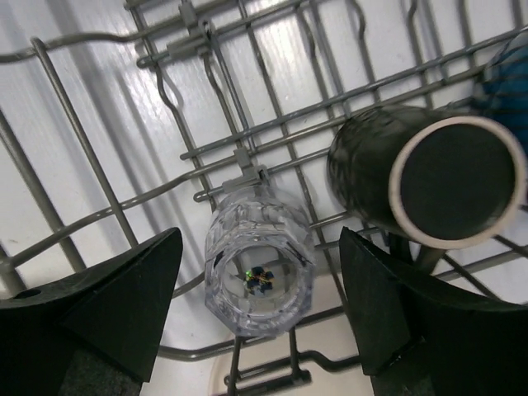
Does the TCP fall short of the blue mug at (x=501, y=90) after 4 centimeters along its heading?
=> Yes.
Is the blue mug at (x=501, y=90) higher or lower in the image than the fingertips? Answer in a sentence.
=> In the image, the blue mug at (x=501, y=90) appears higher than the fingertips.
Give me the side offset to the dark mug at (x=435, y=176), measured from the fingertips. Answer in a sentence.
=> Seen from the wrist camera, the dark mug at (x=435, y=176) is offset from the fingertips by 65 millimeters to the right.
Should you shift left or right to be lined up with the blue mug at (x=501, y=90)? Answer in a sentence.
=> With the gripper as reference, the blue mug at (x=501, y=90) sits to the right.
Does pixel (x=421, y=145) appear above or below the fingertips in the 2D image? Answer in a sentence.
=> In the 2D image, pixel (x=421, y=145) is above the fingertips.
